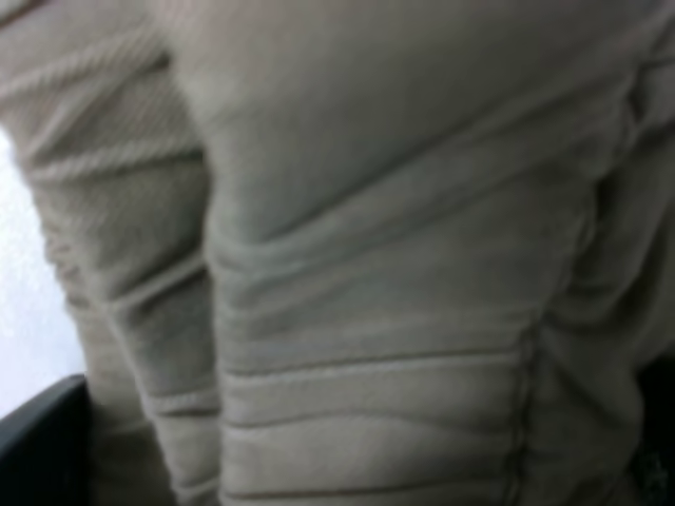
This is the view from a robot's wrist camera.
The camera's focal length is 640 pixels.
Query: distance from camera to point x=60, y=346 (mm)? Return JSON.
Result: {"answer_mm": 110}
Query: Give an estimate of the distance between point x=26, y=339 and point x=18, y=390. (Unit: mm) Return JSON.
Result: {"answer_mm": 9}
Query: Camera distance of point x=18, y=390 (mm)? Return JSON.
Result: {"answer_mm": 111}
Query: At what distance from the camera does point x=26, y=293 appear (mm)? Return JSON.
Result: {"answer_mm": 107}
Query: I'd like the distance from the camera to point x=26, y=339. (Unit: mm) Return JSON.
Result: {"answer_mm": 109}
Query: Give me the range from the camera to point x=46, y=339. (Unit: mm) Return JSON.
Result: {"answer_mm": 110}
